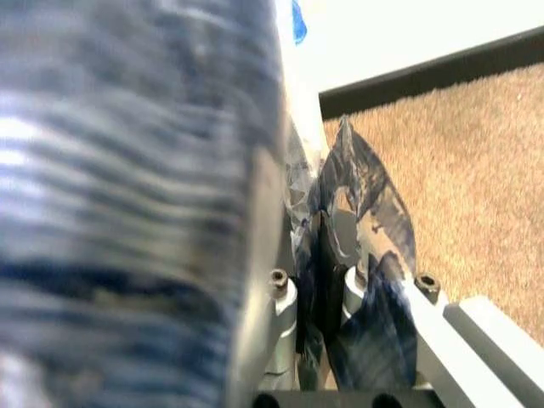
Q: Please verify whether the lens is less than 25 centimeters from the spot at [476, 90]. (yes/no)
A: no
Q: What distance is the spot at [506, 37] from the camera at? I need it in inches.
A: Around 16.3 inches.
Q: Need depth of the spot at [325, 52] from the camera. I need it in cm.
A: 42.3 centimeters, roughly.
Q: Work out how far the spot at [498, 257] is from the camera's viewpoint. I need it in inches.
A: The spot at [498, 257] sits about 13.4 inches away.
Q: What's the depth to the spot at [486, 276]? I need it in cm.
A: Its depth is about 33.3 centimeters.
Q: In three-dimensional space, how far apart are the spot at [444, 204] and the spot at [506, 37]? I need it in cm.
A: roughly 22.2 centimeters
